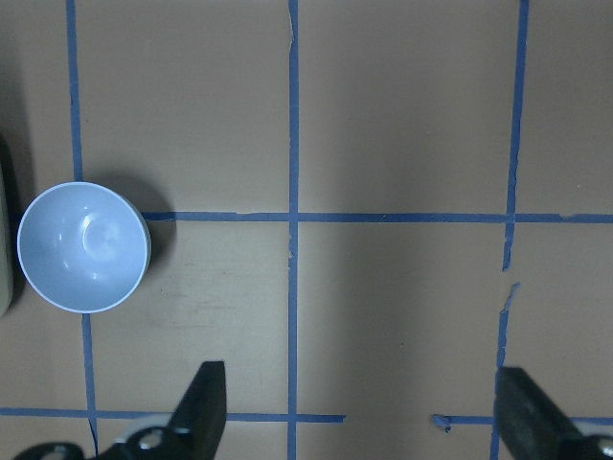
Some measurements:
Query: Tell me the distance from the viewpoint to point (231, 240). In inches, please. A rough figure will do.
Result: 20
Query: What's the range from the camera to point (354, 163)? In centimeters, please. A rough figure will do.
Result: 49
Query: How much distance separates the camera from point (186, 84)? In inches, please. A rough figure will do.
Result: 19
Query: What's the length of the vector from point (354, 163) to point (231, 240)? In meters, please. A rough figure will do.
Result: 0.16
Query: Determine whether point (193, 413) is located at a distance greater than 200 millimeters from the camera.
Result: No.
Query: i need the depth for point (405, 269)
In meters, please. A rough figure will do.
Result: 0.51
